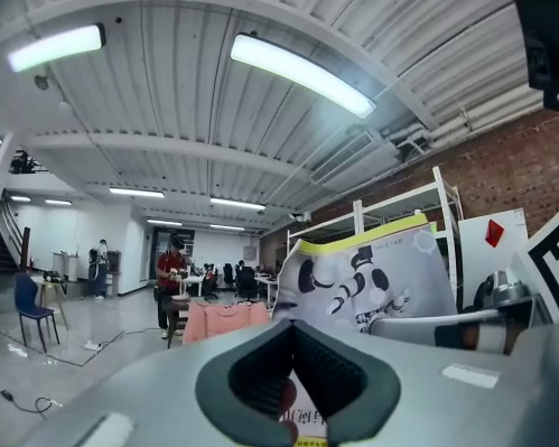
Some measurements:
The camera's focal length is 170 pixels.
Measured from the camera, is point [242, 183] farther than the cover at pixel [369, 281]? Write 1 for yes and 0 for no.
1
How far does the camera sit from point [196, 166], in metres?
It's roughly 2.987 metres from the lens.
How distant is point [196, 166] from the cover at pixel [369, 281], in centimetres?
The distance is about 347.5 centimetres.
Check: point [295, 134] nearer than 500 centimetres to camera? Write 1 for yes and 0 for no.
1
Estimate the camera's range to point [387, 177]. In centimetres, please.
Close to 229.8 centimetres.
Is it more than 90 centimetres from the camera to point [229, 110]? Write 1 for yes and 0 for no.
1
